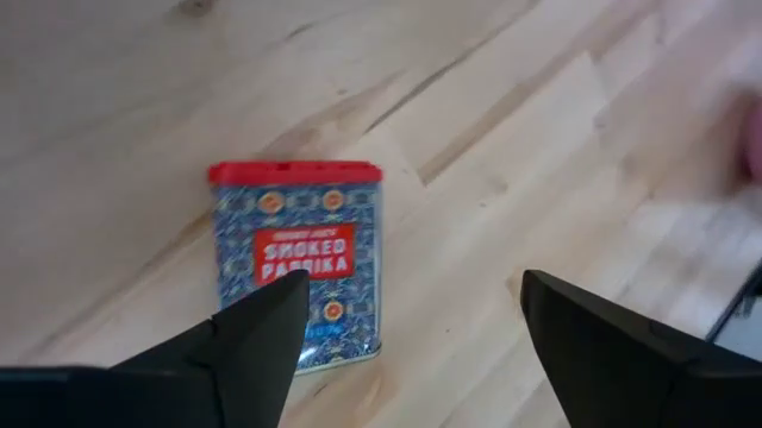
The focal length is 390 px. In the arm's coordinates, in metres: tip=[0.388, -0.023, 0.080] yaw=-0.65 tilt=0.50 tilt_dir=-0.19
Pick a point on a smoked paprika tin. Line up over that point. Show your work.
Smoked paprika tin: pixel (298, 209)
Where the gripper would land: (356, 251)
Error right in the picture: about -0.023 m
Error up in the picture: about 0.018 m
Picture right, in the arm's axes = (cos(yaw), sin(yaw)) = (cos(-0.65), sin(-0.65)) = (0.796, -0.605)
Picture up, in the arm's axes = (-sin(yaw), cos(yaw)) = (0.605, 0.796)
Move = error right * picture right + error up * picture up = -0.023 * (0.796, -0.605) + 0.018 * (0.605, 0.796) = (-0.007, 0.028) m
Goal = tip + move = (0.388, -0.023) + (-0.007, 0.028) = (0.381, 0.005) m
Distance to move = sqrt((-0.007)^2 + 0.028^2) = 0.029 m
Lined up before moving (within 0.02 m)? 0.029 >= 0.02, so no
